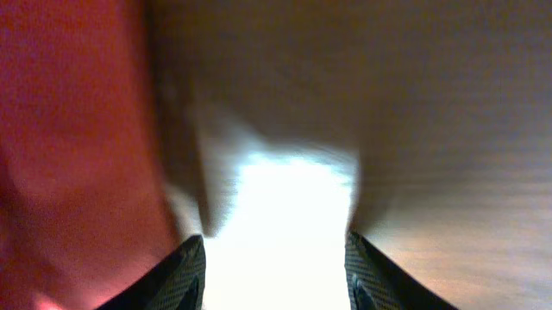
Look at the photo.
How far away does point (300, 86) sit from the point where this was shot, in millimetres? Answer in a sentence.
The estimated depth of point (300, 86) from the camera is 72 millimetres.
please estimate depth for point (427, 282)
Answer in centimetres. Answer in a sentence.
Along the camera's viewing axis, point (427, 282) is 10.4 centimetres out.
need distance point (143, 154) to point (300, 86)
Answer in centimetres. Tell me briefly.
Straight-line distance, point (143, 154) to point (300, 86): 5.2 centimetres.
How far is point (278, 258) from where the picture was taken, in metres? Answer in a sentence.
Looking through the camera, point (278, 258) is about 0.106 metres away.
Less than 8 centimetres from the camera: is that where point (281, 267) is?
No
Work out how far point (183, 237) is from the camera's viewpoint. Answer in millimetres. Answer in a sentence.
The camera is separated from point (183, 237) by 104 millimetres.
